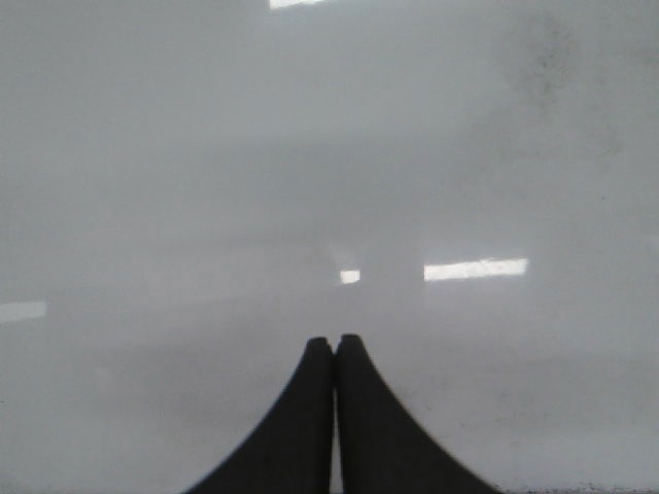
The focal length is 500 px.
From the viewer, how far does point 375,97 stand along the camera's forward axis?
0.190 meters

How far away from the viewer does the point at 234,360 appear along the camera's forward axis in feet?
0.663

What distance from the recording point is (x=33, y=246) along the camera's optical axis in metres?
0.207

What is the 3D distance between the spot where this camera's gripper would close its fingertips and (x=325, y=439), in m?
0.040

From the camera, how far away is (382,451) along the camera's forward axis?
2.77 inches

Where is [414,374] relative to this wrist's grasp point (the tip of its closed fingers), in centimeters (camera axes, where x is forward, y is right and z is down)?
(7.8, 3.1, 2.1)

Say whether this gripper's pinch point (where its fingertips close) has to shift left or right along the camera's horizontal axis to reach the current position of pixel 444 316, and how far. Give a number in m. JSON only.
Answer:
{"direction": "right", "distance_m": 0.042}

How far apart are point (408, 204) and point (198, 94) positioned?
9.2 cm

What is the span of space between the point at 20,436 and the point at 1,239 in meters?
0.081

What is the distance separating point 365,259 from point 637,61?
12.0 centimetres

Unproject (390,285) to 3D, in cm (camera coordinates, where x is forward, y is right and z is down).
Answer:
(19.5, 2.2, 1.9)

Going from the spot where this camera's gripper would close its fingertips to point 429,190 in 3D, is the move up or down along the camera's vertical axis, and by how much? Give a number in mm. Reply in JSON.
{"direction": "up", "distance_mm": 49}

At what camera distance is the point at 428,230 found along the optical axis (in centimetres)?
19.3

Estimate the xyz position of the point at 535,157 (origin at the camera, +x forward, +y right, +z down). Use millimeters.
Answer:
(186, 74, -29)

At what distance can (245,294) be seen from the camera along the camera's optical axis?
0.659 ft

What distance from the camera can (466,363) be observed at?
0.633 ft

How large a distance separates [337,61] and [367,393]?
0.140 metres

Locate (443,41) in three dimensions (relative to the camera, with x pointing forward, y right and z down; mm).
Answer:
(187, 40, -72)

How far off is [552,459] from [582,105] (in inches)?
5.09

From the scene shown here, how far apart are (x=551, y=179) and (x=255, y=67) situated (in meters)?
0.118

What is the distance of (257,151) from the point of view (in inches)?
7.73

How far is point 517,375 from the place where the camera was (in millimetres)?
191
